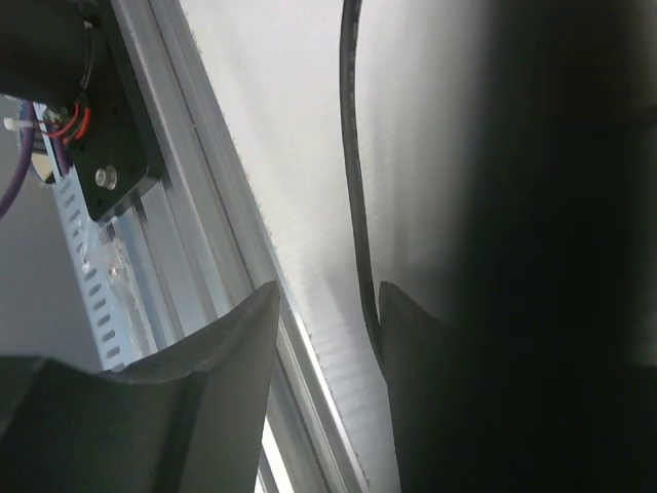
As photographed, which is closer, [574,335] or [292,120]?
[574,335]

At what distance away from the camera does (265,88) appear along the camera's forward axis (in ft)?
0.604

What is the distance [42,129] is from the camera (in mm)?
300

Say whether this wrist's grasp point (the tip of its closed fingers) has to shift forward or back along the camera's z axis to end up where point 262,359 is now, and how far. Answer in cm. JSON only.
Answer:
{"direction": "back", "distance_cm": 2.9}

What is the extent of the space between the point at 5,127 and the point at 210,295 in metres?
0.258

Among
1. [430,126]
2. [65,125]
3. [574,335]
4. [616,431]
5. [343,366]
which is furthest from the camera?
[65,125]

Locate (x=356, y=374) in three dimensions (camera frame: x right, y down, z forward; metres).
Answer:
(0.011, 0.050, 0.164)

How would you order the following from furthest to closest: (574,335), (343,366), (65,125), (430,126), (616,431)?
1. (65,125)
2. (343,366)
3. (430,126)
4. (574,335)
5. (616,431)

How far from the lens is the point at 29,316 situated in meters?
0.319

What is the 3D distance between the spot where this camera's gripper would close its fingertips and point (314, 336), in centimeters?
3.2

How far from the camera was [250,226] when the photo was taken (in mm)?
192

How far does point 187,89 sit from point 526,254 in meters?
0.185

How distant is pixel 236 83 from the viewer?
0.193m

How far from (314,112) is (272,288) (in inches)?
3.08

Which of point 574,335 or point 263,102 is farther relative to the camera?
point 263,102

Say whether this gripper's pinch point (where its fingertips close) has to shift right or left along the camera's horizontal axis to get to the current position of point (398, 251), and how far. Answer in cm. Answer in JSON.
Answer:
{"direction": "right", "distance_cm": 2.8}

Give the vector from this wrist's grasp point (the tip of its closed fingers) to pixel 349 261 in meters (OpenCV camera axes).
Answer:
(0.009, -0.014, 0.014)

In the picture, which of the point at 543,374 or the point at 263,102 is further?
the point at 263,102

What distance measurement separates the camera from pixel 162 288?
22.7 cm

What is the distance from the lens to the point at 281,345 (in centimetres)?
18.5

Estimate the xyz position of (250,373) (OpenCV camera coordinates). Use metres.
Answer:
(-0.020, 0.032, 0.104)

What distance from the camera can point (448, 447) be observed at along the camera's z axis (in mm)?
65

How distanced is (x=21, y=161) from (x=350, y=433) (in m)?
0.307

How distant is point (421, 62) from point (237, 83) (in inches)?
3.65

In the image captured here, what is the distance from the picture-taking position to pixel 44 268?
304mm

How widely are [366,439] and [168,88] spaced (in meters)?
0.204

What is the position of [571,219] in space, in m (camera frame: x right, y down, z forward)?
(0.074, -0.010, 0.121)
